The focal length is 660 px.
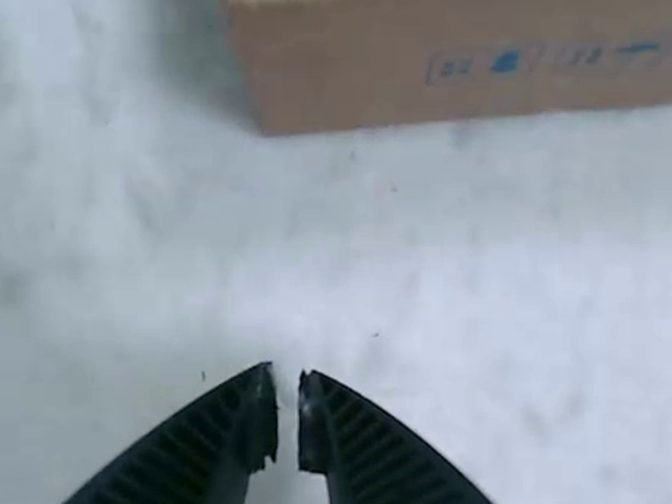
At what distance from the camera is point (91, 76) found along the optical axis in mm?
166

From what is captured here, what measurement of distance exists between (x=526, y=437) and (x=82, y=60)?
146mm

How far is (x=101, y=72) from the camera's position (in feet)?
0.55

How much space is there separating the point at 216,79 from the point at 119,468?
10.5 centimetres

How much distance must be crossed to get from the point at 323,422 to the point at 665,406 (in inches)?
3.87

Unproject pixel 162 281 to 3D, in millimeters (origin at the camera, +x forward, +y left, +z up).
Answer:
(167, 44, -7)

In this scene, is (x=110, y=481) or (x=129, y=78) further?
(x=129, y=78)

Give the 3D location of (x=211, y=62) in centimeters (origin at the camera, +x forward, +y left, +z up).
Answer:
(17.1, 3.2, 4.8)

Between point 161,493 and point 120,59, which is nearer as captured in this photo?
point 161,493

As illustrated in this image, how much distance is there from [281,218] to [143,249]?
36 mm

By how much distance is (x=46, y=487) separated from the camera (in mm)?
151

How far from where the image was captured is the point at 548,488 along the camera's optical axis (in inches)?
6.41

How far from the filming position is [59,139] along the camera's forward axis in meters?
0.17

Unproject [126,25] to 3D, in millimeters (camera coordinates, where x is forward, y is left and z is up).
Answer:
(168, 53, 57)

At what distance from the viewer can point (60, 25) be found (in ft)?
0.55

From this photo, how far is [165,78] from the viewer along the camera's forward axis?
0.552 ft

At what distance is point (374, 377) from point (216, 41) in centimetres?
9.5

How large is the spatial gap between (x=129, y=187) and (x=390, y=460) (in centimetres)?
10.2

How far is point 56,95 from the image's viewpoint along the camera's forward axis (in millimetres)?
167

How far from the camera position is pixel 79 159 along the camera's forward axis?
0.17 metres

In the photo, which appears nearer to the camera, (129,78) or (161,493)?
(161,493)
